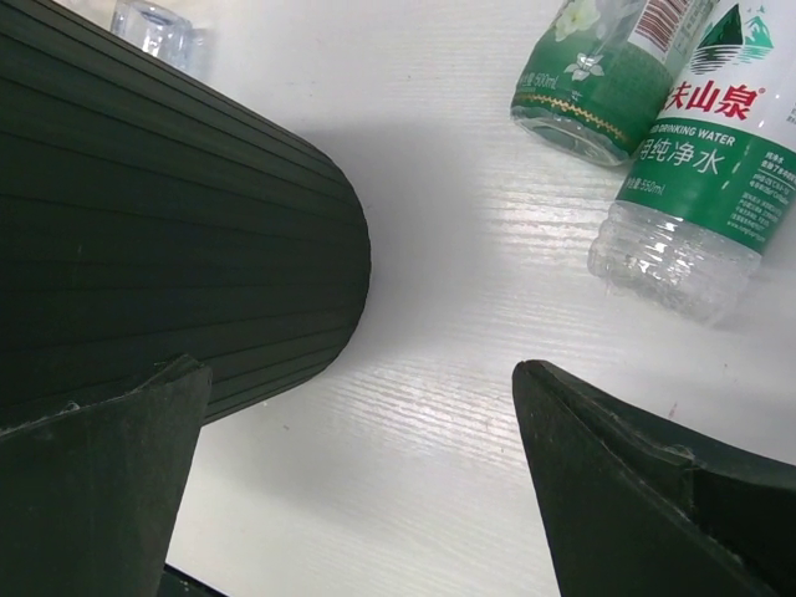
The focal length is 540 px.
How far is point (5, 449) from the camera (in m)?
0.08
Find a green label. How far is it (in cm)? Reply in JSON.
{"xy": [718, 177], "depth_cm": 20.4}
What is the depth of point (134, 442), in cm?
10.3
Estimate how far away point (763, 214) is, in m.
0.20
